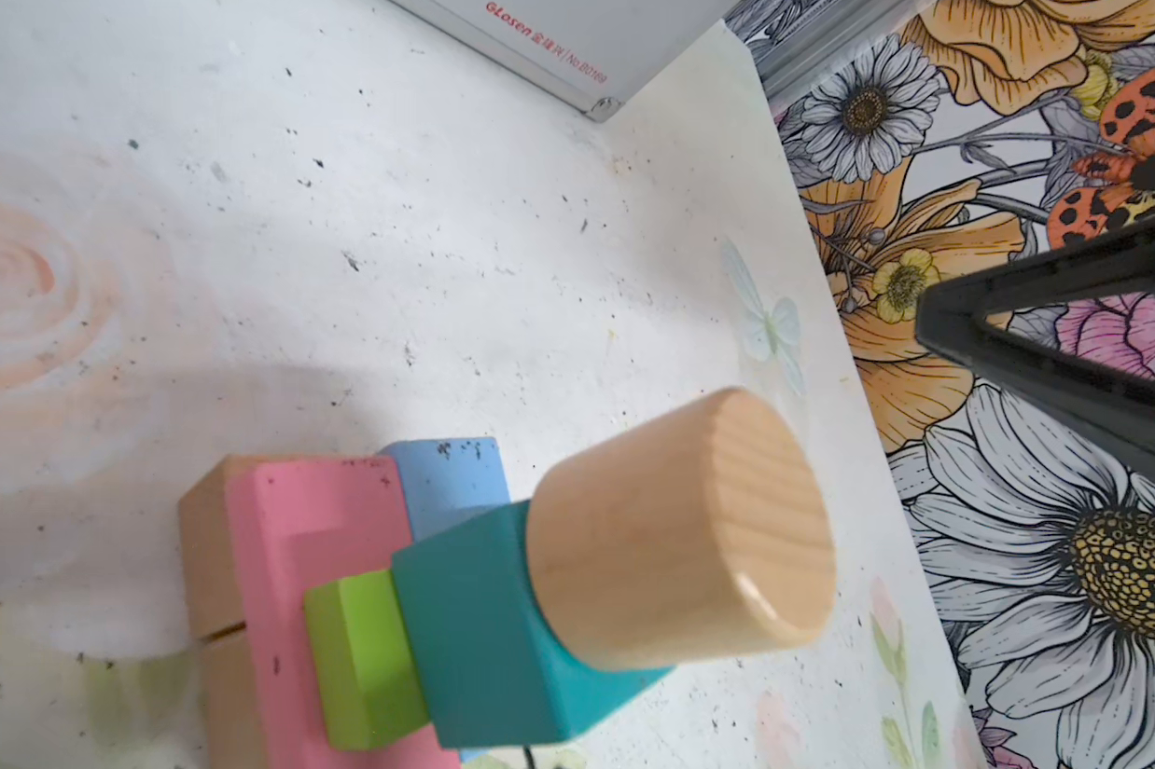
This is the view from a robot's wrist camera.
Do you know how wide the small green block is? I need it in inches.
0.6

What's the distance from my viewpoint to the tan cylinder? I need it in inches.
2.6

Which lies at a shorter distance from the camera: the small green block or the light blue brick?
small green block

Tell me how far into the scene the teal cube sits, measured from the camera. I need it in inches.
3.4

